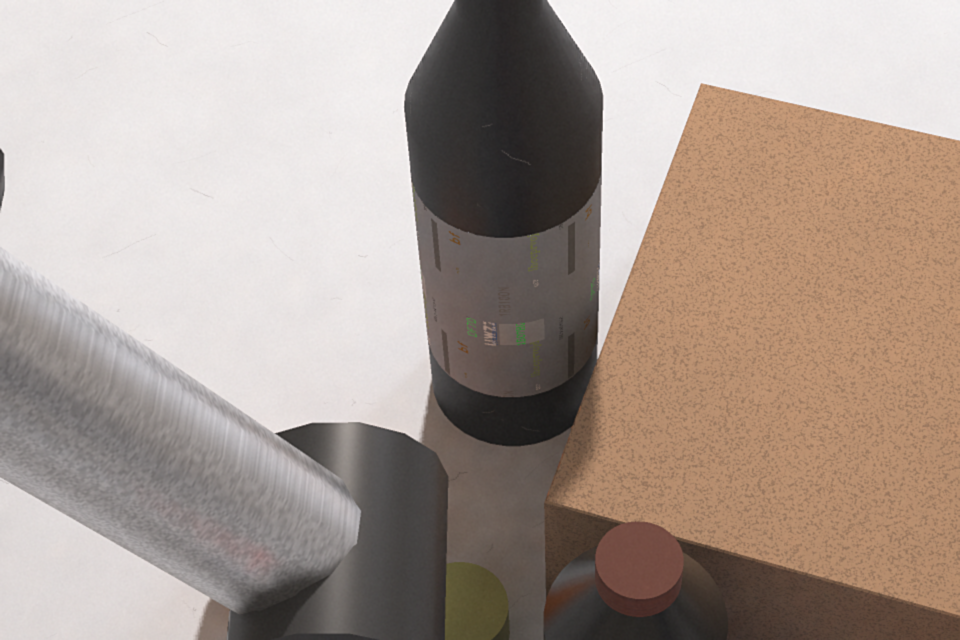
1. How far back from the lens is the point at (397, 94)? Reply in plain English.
Around 96.8 cm.
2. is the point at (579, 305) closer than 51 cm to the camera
No
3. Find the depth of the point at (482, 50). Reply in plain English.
Roughly 66.5 cm from the viewpoint.
